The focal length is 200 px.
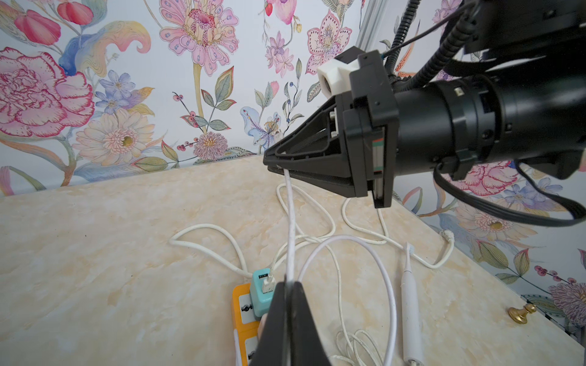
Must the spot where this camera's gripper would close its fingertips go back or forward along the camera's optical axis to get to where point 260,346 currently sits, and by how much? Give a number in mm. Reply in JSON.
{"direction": "back", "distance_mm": 33}

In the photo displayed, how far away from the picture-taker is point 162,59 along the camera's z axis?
40.2 centimetres

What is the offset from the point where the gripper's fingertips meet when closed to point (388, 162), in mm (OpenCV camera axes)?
(55, -59, 20)

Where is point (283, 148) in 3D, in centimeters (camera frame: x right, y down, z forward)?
(-0.5, -2.2, 16.6)

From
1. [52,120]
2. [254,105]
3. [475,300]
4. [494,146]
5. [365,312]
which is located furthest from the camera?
[254,105]

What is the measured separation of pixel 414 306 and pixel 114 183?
61.6cm

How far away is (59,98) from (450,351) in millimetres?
742

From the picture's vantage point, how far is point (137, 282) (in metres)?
0.295

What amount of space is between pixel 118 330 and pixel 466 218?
2.400 feet

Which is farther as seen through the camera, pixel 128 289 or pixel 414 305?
pixel 414 305

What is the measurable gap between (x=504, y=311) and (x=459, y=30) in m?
0.521

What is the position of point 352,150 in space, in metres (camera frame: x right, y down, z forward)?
(0.034, -0.014, 0.111)

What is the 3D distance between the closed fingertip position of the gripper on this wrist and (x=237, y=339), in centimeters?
20.3

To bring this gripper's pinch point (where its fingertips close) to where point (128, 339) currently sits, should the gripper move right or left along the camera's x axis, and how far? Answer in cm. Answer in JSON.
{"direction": "left", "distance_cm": 19.6}

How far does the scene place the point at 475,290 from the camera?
1.345 feet

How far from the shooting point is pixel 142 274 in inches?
12.01

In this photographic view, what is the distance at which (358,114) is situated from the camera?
0.110 metres

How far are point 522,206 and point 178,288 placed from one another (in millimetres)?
698

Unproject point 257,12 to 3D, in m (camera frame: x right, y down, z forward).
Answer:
(-0.072, -0.344, 0.454)

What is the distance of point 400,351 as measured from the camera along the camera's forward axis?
0.298 m

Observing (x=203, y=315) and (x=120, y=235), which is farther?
(x=120, y=235)

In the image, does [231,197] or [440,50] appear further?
[231,197]

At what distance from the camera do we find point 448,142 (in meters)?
0.114

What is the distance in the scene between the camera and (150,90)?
418 millimetres

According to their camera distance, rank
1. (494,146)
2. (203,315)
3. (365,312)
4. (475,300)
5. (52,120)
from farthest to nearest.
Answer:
(475,300), (52,120), (365,312), (203,315), (494,146)

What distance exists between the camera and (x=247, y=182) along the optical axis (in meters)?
0.520

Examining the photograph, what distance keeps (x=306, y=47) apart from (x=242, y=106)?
0.778 feet
